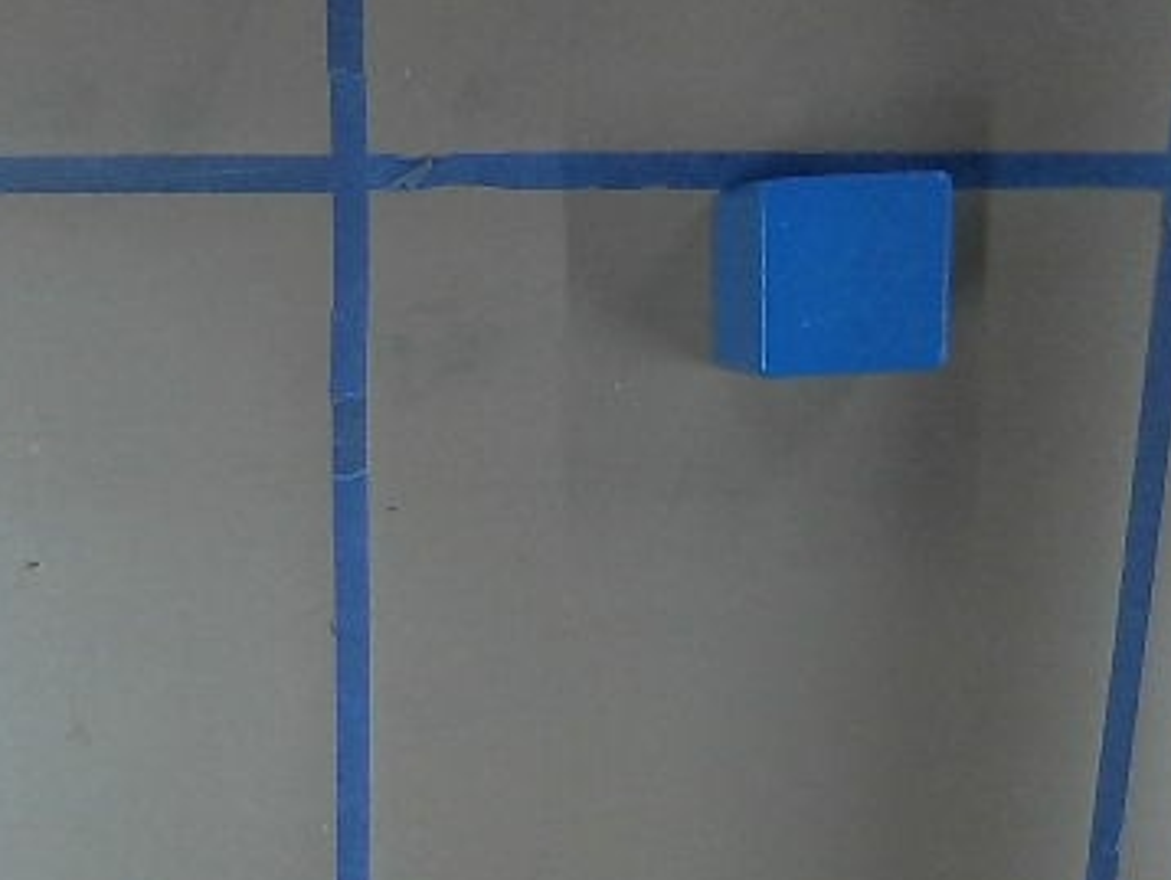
<question>width of the blue block?
(A) 6.0 centimetres
(B) 11.2 centimetres</question>
<answer>A</answer>
<question>Give me the range from the camera to the blue block.
(A) 61.2 centimetres
(B) 152.9 centimetres
(C) 38.7 centimetres
(D) 96.8 centimetres</question>
<answer>C</answer>
